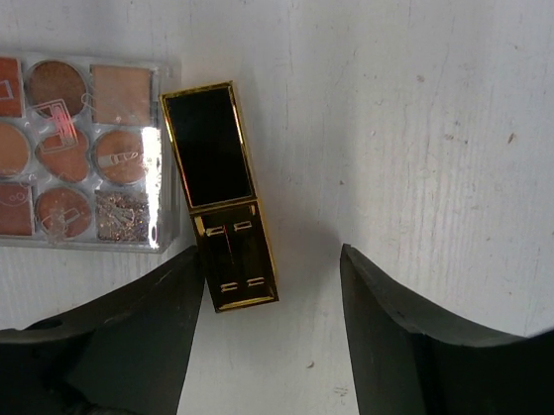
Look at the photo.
the spot at pixel (0, 52) distance from lens (inches): 5
the spot at pixel (59, 210) observed depth (inches): 6
the spot at pixel (211, 240) distance to camera (inches): 5
estimated depth of the spot at pixel (158, 23) (inches): 5
depth at the spot at pixel (526, 238) (inches): 6
d(the spot at pixel (374, 112), the spot at pixel (506, 80)) (inches): 2
